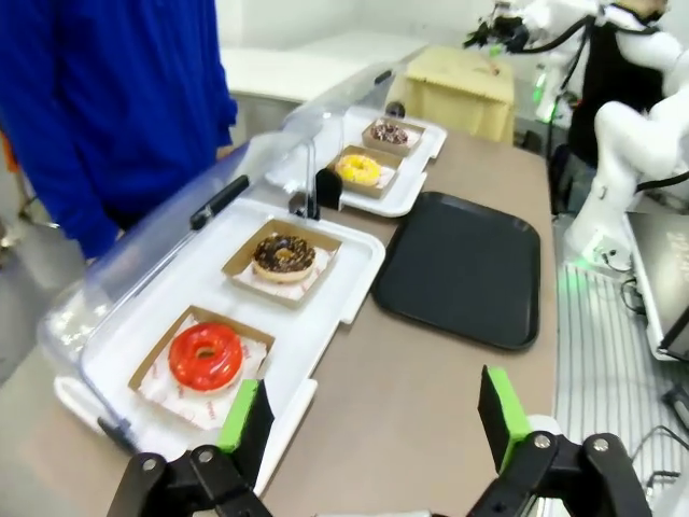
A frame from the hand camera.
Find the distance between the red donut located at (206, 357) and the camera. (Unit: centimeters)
about 43.0 cm
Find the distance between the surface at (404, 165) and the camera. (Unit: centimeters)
about 86.9 cm
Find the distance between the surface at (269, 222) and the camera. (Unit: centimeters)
about 62.7 cm
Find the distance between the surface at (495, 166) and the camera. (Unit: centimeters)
about 92.8 cm
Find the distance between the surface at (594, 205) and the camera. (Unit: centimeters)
about 83.3 cm
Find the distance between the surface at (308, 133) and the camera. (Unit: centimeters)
about 57.0 cm
